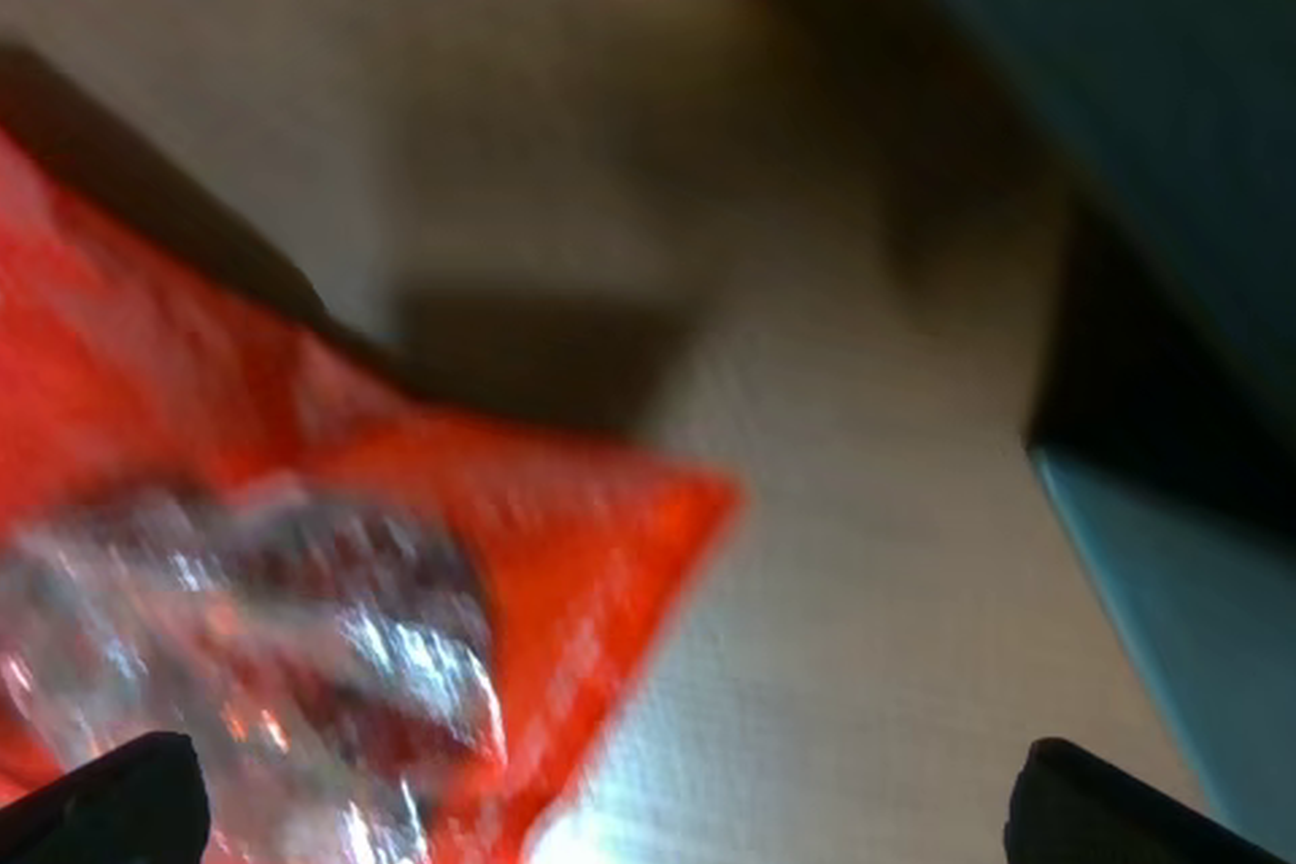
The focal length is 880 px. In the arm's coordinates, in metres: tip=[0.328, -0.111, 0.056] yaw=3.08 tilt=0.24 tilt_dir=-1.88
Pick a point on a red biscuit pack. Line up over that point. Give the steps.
Red biscuit pack: pixel (4, 360)
Going straight down, the gripper lands at: (580, 669)
Gap right in the image ≈ -0.087 m
Gap up in the image ≈ 0.040 m
Image right, in the arm's axes = (cos(yaw), sin(yaw)) = (cos(3.08), sin(3.08)) = (-0.998, 0.062)
Image up, in the arm's axes = (-sin(yaw), cos(yaw)) = (-0.062, -0.998)
Move = gap right × image right + gap up × image up = -0.087 × (-0.998, 0.062) + 0.040 × (-0.062, -0.998) = (0.084, -0.045) m
Goal = tip + move = (0.328, -0.111) + (0.084, -0.045) = (0.412, -0.156) m
Length of the move = √(0.084² + (-0.045)²) = 0.095 m
Lined up before the move (within 0.02 m)? 0.095 ≥ 0.02, so no
